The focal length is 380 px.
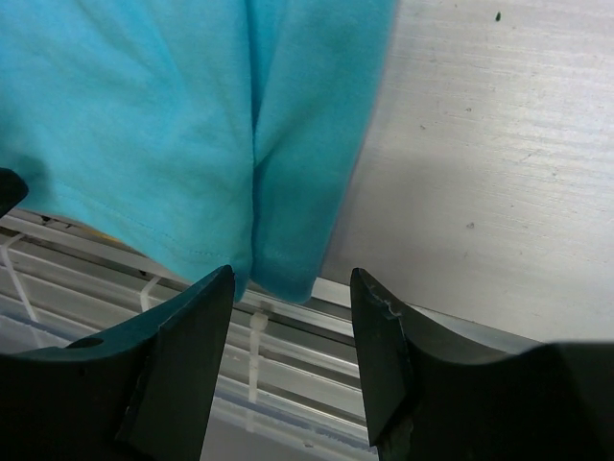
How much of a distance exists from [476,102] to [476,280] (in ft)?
0.21

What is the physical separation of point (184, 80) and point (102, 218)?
8.0cm

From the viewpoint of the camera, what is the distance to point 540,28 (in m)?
0.10

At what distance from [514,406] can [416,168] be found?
9.3cm

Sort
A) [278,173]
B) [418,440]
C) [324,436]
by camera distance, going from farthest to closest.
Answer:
[324,436] > [278,173] > [418,440]

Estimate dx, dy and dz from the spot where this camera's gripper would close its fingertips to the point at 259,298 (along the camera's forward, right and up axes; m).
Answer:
(0.039, -0.018, -0.014)

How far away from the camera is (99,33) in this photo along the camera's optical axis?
130 millimetres

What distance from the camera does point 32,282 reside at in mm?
240

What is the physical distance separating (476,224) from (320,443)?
16.8cm

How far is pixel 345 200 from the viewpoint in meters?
0.14

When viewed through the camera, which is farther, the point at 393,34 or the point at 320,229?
the point at 320,229

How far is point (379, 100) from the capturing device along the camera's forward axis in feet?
0.39

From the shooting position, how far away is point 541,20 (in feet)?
0.32

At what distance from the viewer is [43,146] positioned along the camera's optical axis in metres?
0.16

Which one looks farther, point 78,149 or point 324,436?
point 324,436

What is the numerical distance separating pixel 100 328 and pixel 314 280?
16.8 cm

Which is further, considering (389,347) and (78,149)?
(78,149)

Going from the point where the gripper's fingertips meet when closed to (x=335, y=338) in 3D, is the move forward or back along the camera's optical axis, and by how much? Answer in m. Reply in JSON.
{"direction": "forward", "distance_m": 0.038}

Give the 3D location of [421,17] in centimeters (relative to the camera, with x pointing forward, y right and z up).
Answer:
(10.4, 3.2, 6.1)

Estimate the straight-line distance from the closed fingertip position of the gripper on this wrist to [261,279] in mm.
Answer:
15

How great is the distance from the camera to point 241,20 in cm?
10.9

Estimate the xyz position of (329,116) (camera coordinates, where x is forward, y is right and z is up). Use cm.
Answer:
(11.7, 0.7, 3.7)

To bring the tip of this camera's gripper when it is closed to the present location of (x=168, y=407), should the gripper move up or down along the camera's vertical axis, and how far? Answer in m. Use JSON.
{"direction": "down", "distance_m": 0.021}

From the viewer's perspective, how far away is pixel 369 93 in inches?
4.43

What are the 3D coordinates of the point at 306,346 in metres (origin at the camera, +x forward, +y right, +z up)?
(0.189, 0.000, -0.055)

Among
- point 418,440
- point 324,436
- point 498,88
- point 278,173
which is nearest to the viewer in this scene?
point 418,440

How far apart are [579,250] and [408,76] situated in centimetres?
7.9
